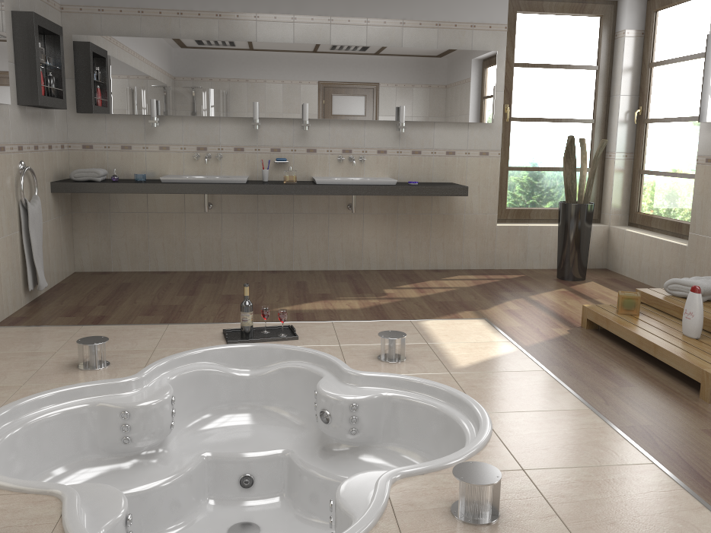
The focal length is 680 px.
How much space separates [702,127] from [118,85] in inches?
175

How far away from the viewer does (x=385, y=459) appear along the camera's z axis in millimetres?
3211

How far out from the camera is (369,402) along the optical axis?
316 centimetres

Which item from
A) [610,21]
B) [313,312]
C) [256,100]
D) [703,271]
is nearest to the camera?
[313,312]

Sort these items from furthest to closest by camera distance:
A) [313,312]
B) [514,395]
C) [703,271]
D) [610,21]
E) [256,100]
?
[610,21] > [256,100] > [703,271] > [313,312] > [514,395]

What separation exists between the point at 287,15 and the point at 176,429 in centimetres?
356

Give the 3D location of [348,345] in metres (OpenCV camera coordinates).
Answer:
(-0.04, 0.44, 3.77)

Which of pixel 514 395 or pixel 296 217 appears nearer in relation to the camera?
pixel 514 395

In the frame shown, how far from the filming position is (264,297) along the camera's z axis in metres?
4.87

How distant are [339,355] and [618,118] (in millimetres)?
3864

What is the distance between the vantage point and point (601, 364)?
3511 mm

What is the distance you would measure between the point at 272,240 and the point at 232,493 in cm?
283

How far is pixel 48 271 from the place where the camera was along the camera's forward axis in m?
5.00

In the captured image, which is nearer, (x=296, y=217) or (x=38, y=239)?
(x=38, y=239)

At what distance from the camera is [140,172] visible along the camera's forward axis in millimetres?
5592

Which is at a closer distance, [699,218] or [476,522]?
[476,522]

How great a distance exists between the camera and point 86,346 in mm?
3311

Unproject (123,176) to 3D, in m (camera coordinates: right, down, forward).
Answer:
(-1.91, -0.75, 5.58)

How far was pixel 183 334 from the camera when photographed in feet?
12.9

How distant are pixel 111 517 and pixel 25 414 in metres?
0.98

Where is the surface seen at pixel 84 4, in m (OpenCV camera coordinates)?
(-2.13, -2.06, 5.31)

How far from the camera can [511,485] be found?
226 centimetres

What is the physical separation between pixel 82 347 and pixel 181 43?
2.98 m
